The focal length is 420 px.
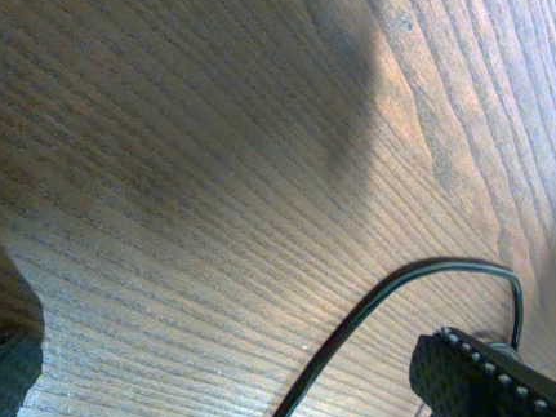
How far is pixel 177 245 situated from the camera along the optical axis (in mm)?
111

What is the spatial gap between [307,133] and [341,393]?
4.50 inches

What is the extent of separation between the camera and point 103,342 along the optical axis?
0.105 metres

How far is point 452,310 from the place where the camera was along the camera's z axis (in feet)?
0.724

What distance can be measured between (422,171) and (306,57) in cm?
7.6

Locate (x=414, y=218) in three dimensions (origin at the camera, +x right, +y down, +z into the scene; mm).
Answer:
(55, 4, 178)

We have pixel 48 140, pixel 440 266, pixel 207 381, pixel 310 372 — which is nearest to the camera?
pixel 48 140

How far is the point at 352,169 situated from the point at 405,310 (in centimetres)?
8.1

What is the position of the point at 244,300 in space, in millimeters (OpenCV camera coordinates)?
(-11, 29, 132)

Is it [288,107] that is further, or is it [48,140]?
[288,107]

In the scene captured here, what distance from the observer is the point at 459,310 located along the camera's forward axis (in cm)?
22.7

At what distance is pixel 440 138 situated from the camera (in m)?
0.173

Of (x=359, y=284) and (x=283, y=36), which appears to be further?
(x=359, y=284)

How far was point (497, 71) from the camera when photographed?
0.606ft

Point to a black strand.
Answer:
[355,316]

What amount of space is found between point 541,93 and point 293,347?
6.71 inches

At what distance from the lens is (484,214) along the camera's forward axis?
21.3 centimetres

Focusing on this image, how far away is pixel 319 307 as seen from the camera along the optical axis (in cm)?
15.6
